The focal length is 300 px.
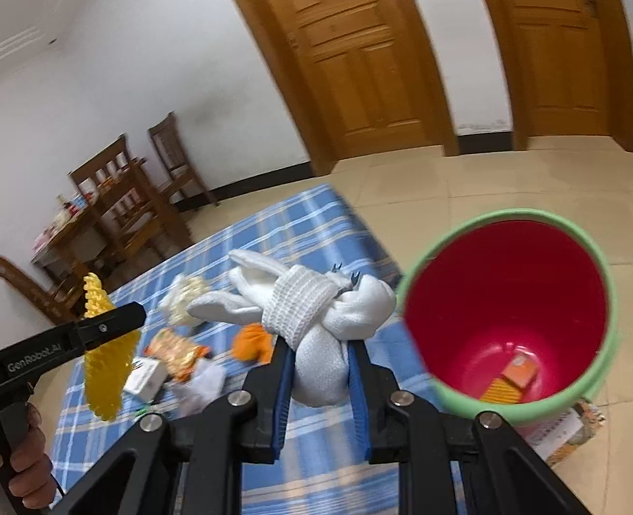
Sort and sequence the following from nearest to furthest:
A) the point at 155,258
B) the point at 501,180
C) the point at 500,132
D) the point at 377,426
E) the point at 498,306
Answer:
the point at 377,426 < the point at 498,306 < the point at 501,180 < the point at 500,132 < the point at 155,258

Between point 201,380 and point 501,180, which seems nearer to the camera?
point 201,380

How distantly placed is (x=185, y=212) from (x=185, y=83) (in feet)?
4.324

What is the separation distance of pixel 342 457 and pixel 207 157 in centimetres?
246.2

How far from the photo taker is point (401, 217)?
52.04 inches

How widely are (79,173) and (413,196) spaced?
166.9 centimetres

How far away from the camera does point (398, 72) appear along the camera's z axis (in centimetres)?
153.2

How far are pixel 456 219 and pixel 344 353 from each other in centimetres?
122.8

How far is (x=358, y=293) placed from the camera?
11.2cm

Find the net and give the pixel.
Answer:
(106, 366)

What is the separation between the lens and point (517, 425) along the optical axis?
0.159 metres

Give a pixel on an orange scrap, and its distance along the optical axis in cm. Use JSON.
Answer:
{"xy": [253, 342], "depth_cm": 25.8}

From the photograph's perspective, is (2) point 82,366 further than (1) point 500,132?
No

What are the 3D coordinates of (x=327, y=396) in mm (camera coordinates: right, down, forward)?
(4, 51, 101)

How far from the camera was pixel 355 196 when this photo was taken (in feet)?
5.369

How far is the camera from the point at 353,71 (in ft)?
5.355

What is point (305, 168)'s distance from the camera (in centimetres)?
205.3

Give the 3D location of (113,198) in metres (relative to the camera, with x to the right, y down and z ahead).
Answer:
(-1.085, -0.323, 1.297)

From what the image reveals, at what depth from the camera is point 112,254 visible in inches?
56.36
